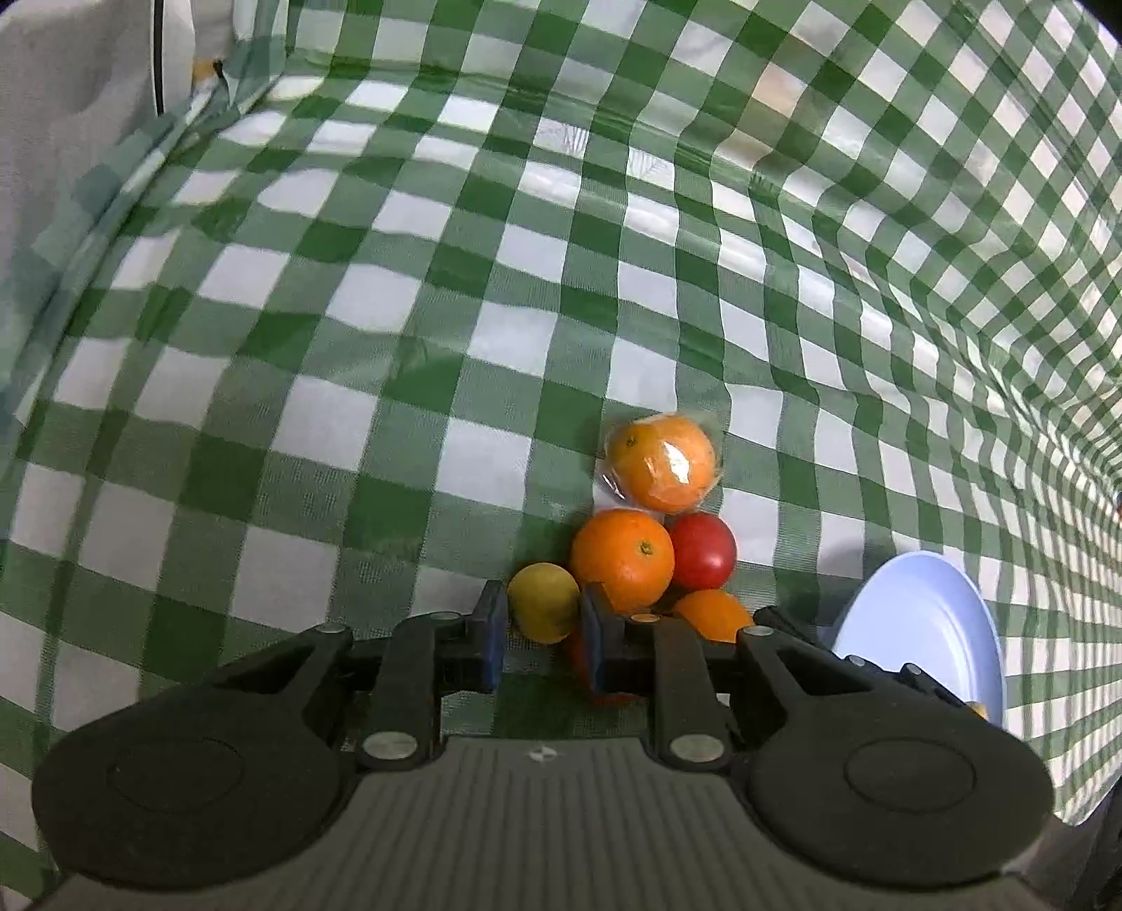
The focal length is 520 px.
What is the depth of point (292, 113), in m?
0.231
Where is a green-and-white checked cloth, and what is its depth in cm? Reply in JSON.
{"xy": [356, 336], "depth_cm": 18.9}
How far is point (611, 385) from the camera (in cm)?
22.2
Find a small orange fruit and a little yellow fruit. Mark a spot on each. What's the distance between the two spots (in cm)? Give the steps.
Small orange fruit: at (621, 549), depth ≈ 17.3 cm
Little yellow fruit: at (543, 593), depth ≈ 15.9 cm
Gap in the image plane ≈ 2.9 cm
Depth gap = 17.3 − 15.9 = 1.4 cm
Straight-line distance = √(gap in the image plane² + depth gap²) = √(2.9² + 1.4²) = 3.2 cm
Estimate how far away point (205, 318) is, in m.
0.169
